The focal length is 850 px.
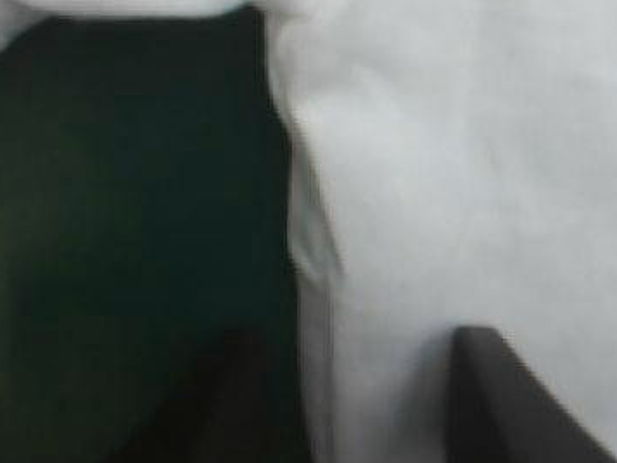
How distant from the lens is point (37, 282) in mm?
123

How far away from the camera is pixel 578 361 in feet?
0.388

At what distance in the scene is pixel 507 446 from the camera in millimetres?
86

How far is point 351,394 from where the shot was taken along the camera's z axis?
11.8 cm

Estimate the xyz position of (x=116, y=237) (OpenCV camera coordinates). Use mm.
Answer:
(-27, 1, 121)

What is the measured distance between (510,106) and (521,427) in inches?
1.68

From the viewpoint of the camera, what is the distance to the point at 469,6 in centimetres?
10.8

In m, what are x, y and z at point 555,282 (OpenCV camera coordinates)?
(0.033, 0.007, 0.115)

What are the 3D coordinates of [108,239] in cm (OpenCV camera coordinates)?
(-2.8, 0.1, 12.1)

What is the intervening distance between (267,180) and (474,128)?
0.029 meters

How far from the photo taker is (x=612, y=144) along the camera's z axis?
0.111 m

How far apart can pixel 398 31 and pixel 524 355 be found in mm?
48

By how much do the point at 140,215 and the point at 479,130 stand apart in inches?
1.89

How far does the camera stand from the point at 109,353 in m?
0.126

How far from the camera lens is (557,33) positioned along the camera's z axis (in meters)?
0.109

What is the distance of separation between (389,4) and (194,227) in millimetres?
41

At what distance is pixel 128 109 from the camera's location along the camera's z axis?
117 mm

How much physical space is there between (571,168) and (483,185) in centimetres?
1.2
